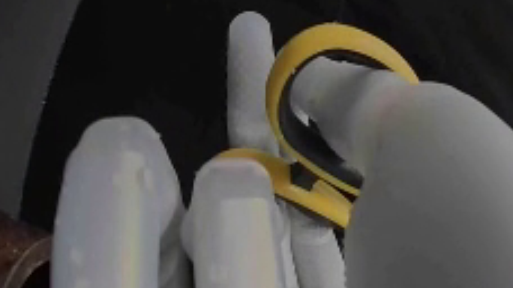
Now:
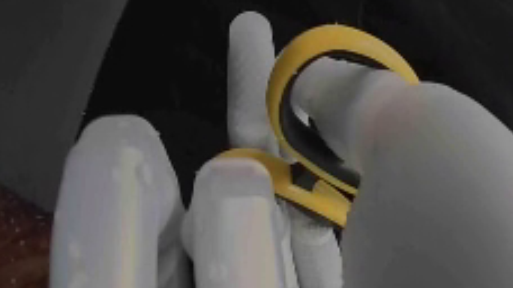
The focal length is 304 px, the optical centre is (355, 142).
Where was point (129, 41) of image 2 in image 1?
[102, 27]
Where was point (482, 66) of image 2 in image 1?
[470, 46]
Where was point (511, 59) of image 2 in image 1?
[500, 39]
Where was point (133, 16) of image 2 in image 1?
[106, 1]
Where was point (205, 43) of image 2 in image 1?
[181, 26]
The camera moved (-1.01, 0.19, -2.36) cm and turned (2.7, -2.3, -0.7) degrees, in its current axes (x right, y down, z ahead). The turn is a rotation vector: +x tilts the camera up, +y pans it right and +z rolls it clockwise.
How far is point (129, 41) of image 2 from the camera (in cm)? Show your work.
Match in image 1: (102, 27)
Lens distortion: too large to triangulate
Estimated depth ≈ 47.3 cm
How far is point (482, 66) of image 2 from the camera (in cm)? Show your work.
Match in image 1: (470, 46)
Lens distortion: too large to triangulate
Estimated depth ≈ 81.3 cm
